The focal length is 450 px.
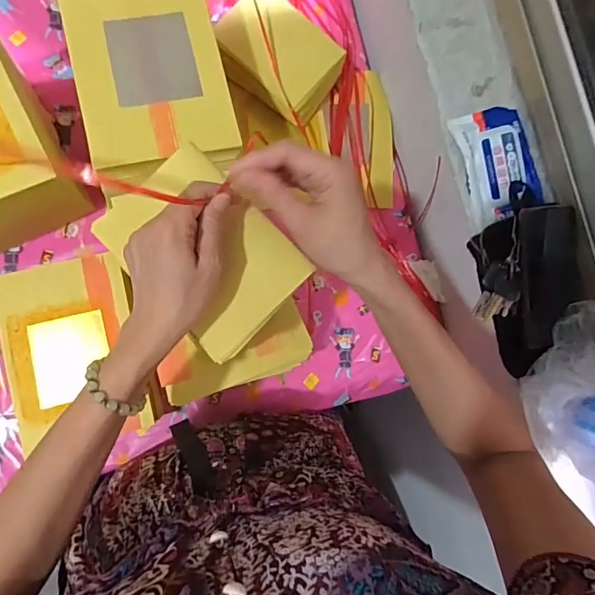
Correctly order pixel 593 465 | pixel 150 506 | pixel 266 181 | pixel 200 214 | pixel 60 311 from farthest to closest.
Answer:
1. pixel 60 311
2. pixel 593 465
3. pixel 150 506
4. pixel 200 214
5. pixel 266 181

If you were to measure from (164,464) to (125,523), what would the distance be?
0.211 ft

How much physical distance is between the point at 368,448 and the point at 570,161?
0.916 metres

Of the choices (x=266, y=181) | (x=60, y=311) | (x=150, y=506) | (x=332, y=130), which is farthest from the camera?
(x=332, y=130)

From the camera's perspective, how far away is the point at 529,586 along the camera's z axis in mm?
282

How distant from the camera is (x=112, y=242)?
377 millimetres

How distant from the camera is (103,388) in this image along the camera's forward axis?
0.323m

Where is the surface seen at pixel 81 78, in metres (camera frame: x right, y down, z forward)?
(-0.235, -0.238, 0.464)

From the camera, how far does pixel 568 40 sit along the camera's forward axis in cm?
51.6

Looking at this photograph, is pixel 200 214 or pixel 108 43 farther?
pixel 108 43

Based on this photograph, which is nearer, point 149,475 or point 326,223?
point 326,223

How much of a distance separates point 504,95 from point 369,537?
58.6 centimetres

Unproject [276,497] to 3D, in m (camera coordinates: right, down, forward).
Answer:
(-0.015, 0.144, 0.331)

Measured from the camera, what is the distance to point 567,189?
0.555 m

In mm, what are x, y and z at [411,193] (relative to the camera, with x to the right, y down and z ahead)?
(187, -173, 734)

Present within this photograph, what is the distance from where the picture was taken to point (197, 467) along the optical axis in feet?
1.470

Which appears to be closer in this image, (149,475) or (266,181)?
(266,181)

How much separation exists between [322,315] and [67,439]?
0.425 m

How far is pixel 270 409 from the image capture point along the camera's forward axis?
2.152 ft

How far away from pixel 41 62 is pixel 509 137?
676mm

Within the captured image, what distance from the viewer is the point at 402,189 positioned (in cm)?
72.0

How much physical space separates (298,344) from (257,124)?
36.1 centimetres

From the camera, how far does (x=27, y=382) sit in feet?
1.839
